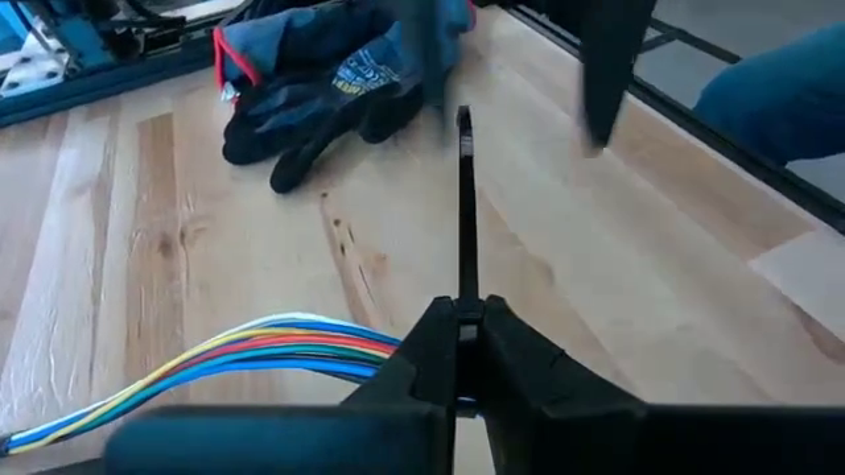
Sideways adjustment for the thin black strip seen at <799, 190>, in cm? Use a full sentence.
Lining my fingers up with the thin black strip seen at <799, 190> takes a sideways move of 19.3 cm to the right.

How much farther forward along the tool axis is the thin black strip seen at <799, 190> than the fingertips, in cm? Use a full sentence.
Measured along the approach axis, the fingertips are short of the thin black strip seen at <799, 190> by 13.0 cm.

In the wrist cam view, is the thin black strip seen at <799, 190> up or down from where the gripper points, and by how much, in cm? Use a full sentence.
The gripper's vertical error to the thin black strip seen at <799, 190>, expressed in its own frame, is 0.3 cm up.

